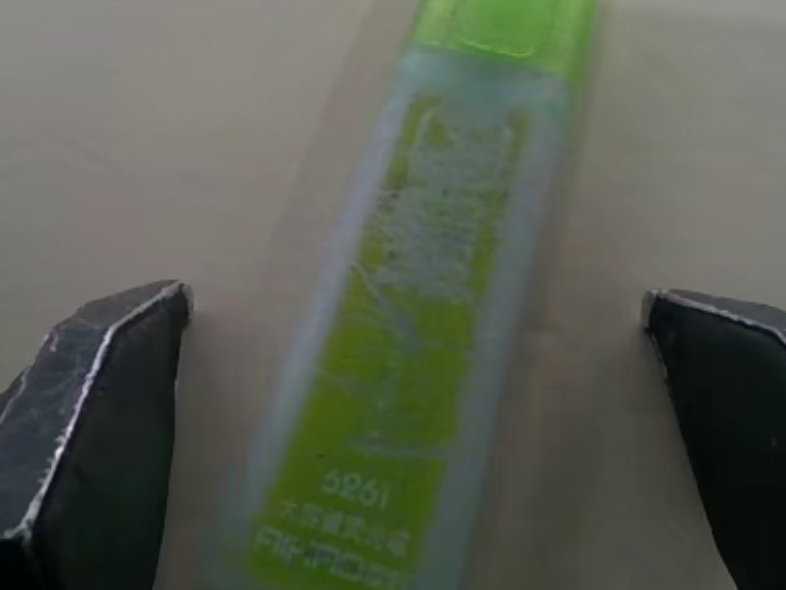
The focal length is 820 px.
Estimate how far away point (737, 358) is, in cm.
8.0
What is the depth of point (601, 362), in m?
0.100
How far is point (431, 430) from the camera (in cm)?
8.3
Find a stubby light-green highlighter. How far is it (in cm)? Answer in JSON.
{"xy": [346, 531], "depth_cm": 7.8}
